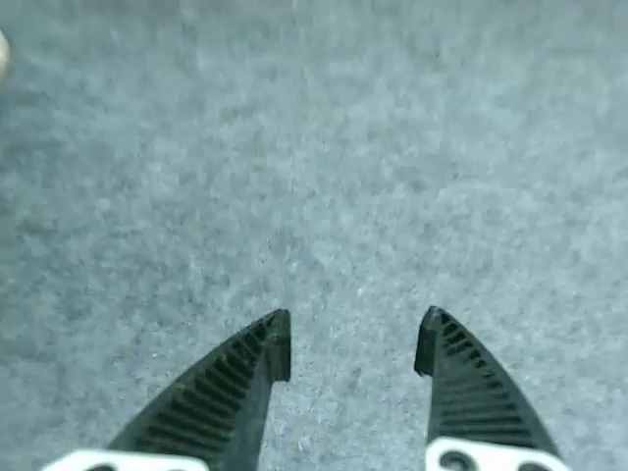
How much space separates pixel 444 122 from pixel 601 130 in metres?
0.081

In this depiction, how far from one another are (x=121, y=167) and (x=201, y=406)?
12.3 cm

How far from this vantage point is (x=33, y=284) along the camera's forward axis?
16.5cm

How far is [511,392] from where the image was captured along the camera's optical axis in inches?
3.63

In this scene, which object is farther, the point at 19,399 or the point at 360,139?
the point at 360,139

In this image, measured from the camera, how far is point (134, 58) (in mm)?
187

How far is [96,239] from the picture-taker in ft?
0.562

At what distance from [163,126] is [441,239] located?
5.00 inches

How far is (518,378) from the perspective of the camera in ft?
0.617

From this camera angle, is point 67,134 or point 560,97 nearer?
point 67,134

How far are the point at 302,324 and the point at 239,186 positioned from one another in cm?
6.2

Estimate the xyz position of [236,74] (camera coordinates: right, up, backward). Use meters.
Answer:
(-0.038, 0.070, -0.193)

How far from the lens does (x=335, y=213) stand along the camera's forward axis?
18.8 cm

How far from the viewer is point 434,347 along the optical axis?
4.35 inches

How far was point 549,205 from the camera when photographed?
205 mm

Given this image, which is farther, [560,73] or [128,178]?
[560,73]

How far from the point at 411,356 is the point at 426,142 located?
0.310ft

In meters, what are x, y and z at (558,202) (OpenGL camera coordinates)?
(0.108, 0.016, -0.206)

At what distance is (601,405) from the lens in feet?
0.633

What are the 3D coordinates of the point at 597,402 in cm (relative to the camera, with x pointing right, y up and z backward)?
(11.8, -7.3, -19.3)

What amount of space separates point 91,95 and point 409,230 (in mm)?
143
